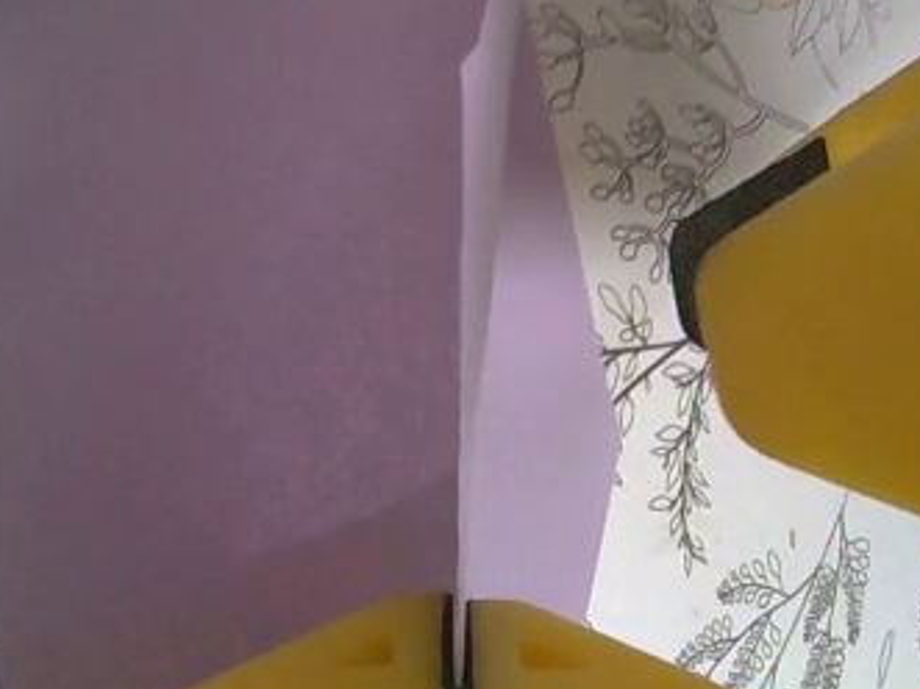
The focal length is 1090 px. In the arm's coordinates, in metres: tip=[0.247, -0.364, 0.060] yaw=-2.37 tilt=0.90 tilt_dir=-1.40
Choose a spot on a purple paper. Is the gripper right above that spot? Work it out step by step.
Purple paper: at (204, 201)
Where the gripper would land: (246, 625)
Error right in the image ~ -0.008 m
Error up in the image ~ 0.051 m
Image right, in the arm's axes = (cos(yaw), sin(yaw)) = (cos(-2.37), sin(-2.37)) = (-0.717, -0.697)
Image up, in the arm's axes = (-sin(yaw), cos(yaw)) = (0.697, -0.717)
Move = error right * image right + error up * image up = -0.008 * (-0.717, -0.697) + 0.051 * (0.697, -0.717) = (0.041, -0.031) m
Target = tip + move = (0.247, -0.364) + (0.041, -0.031) = (0.288, -0.395) m
Distance to move = sqrt(0.041**2 + (-0.031)**2) = 0.051 m
Lined up (within 0.02 m)? 0.051 >= 0.02, so no
